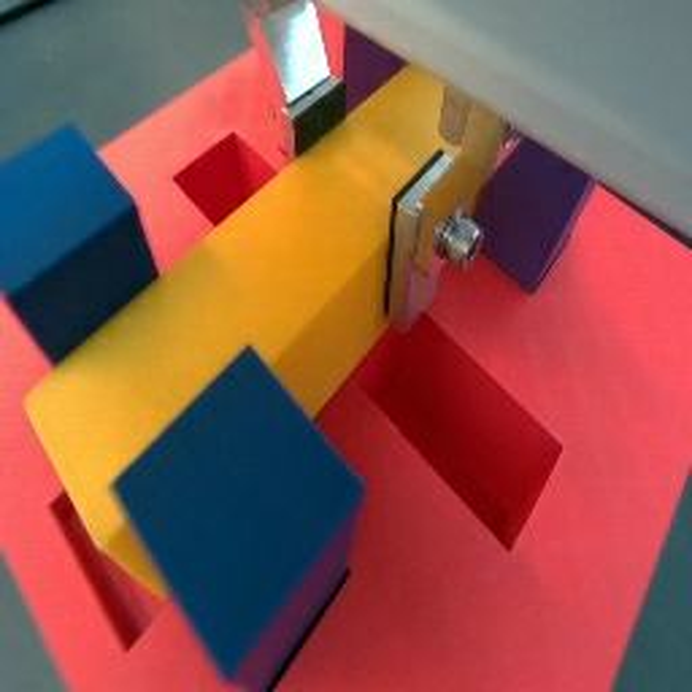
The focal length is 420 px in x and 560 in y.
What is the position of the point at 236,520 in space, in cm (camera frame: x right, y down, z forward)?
(-1.6, 2.1, 6.7)

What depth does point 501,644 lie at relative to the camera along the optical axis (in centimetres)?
11.0

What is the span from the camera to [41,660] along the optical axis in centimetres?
15.1

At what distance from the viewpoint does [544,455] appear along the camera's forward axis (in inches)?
5.64

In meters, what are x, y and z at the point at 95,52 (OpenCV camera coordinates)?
(-0.175, -0.159, 0.302)

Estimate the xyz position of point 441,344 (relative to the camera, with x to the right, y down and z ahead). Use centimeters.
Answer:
(3.8, 0.0, 15.6)

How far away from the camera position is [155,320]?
10.5 centimetres

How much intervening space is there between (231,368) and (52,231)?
4.9cm

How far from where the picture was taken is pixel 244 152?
0.633 feet

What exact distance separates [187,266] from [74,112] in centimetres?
23.3

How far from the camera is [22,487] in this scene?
122 mm

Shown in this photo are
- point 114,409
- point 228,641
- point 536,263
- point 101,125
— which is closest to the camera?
point 228,641

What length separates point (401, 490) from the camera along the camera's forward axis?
12.6 centimetres

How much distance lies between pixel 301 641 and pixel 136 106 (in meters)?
0.277

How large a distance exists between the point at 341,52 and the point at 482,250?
0.107m

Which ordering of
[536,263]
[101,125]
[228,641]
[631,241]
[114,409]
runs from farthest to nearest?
[101,125] > [631,241] > [536,263] > [114,409] > [228,641]

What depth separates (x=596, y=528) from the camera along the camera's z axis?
124mm

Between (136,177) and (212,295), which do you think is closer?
(212,295)

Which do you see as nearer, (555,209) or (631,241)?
(555,209)

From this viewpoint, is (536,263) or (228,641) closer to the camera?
(228,641)

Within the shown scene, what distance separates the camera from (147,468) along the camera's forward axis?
0.070 metres

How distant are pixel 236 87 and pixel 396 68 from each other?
86mm

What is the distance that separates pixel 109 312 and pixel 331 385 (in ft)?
0.206
